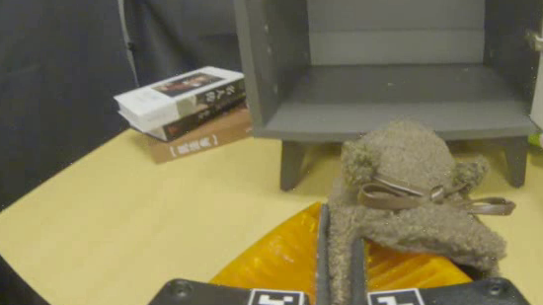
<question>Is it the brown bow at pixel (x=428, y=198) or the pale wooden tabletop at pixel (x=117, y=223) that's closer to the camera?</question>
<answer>the brown bow</answer>
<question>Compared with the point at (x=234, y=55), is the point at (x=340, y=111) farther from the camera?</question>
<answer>no</answer>
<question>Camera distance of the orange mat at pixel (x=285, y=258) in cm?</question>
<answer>12 cm</answer>
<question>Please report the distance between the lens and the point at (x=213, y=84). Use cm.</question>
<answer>64 cm</answer>
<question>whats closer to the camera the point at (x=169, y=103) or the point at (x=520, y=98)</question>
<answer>the point at (x=520, y=98)</answer>
